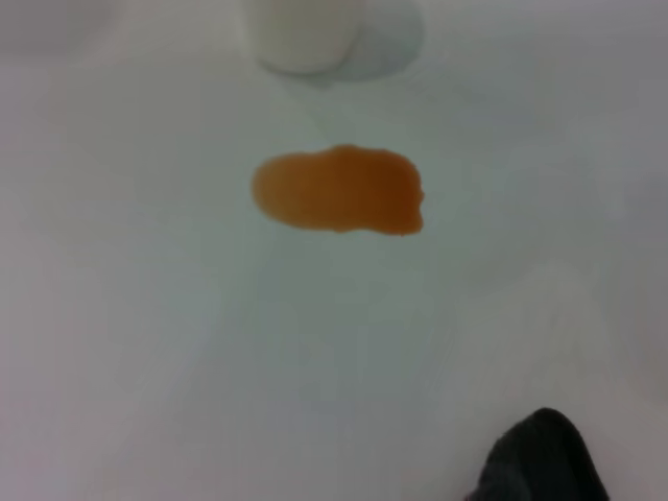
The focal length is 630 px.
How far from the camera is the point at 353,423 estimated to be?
210 millimetres

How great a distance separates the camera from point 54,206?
23.3 cm

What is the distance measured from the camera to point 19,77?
0.850 feet

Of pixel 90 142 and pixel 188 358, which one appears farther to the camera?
pixel 90 142

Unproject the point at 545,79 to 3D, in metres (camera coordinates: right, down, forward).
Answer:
(0.096, -0.081, 0.300)

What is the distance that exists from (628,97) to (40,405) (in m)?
0.28

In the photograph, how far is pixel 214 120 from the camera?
262mm

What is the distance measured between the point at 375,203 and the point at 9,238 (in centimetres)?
13.4

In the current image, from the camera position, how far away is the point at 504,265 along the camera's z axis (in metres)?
0.25

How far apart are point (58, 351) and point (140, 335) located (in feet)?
0.08

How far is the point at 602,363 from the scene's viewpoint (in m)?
0.23

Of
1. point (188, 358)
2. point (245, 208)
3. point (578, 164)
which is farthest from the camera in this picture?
point (578, 164)

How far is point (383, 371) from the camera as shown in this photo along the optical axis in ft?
0.72

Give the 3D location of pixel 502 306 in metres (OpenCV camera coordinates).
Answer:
(0.061, 0.020, 0.239)

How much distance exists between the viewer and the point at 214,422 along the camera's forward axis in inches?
8.03

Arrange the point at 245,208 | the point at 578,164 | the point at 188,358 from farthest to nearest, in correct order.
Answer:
the point at 578,164, the point at 245,208, the point at 188,358

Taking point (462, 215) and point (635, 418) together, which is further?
point (462, 215)

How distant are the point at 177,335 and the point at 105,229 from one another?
0.164 ft

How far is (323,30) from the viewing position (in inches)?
10.11

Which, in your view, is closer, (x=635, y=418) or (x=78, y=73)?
(x=635, y=418)

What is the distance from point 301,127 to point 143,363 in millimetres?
116

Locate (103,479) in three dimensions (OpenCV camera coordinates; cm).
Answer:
(-7.1, 6.8, 19.1)

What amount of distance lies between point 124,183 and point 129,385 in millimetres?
80
